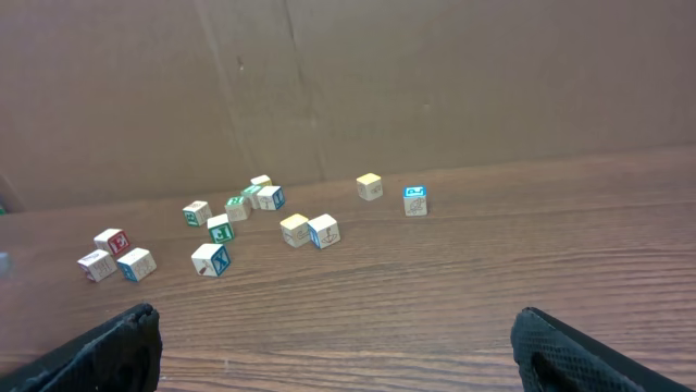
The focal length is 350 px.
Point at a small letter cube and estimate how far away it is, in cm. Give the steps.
Location: (414, 192)
Edges: (414, 186), (416, 214)
Size in the image = sqrt((416 - 414)**2 + (214 - 186)**2) = 28 px
True size ~ 3.9 cm
Depth = focal length * true size / size in the image = 350 * 3.9 / 28 = 48.8 cm
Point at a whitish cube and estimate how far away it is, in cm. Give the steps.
Location: (98, 265)
Edges: (90, 252), (105, 277)
Size in the image = sqrt((105 - 90)**2 + (277 - 252)**2) = 29 px
True size ~ 4.0 cm
Depth = focal length * true size / size in the image = 350 * 4.0 / 29 = 48.3 cm
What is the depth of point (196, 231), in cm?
56.5
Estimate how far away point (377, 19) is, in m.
0.524
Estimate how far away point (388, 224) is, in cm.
48.0
